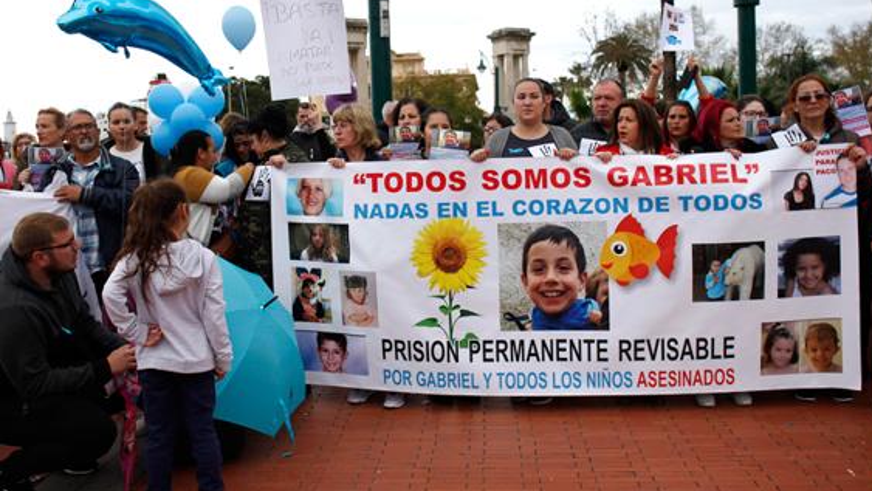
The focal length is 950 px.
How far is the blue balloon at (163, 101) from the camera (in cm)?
620.7
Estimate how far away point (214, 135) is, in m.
6.191
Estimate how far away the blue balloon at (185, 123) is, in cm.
587.1
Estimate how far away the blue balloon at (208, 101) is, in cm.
648.0
